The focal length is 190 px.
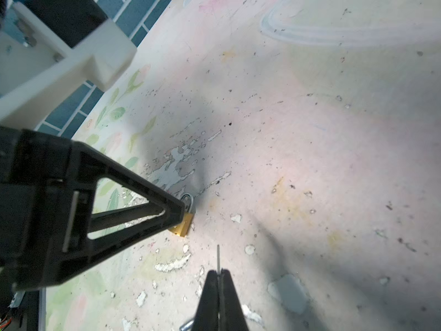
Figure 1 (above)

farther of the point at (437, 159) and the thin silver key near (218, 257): the thin silver key near (218, 257)
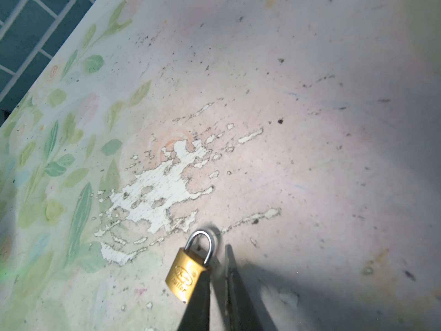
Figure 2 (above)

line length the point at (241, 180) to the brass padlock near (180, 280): 61mm
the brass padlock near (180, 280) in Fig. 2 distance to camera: 98mm
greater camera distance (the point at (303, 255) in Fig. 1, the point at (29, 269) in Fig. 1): the point at (303, 255) in Fig. 1
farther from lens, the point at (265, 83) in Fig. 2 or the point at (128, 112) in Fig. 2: the point at (128, 112) in Fig. 2
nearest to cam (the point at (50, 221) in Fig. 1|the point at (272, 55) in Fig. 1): the point at (50, 221) in Fig. 1
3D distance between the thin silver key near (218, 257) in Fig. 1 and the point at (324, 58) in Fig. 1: 173mm
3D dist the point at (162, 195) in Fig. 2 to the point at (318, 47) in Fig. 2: 134mm
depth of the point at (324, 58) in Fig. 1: 160mm
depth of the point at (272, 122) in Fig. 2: 114mm
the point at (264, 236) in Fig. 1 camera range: 127mm
